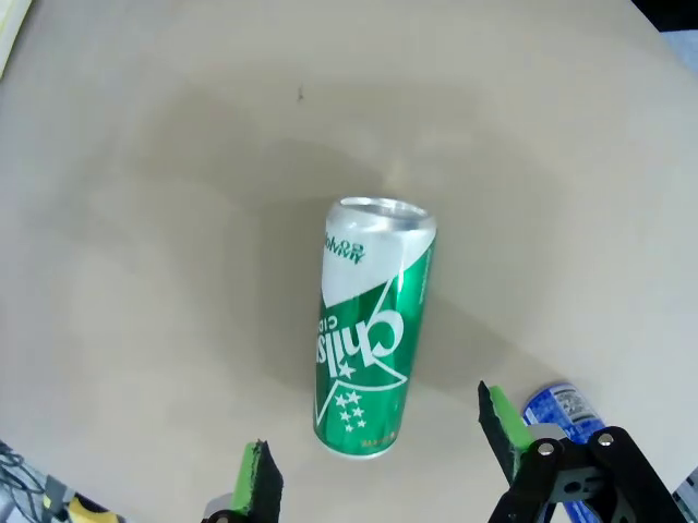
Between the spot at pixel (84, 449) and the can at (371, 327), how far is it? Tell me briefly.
Close to 28 cm.

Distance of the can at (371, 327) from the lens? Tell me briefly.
About 18 cm.

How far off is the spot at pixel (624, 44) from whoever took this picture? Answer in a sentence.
Its depth is about 17 cm.

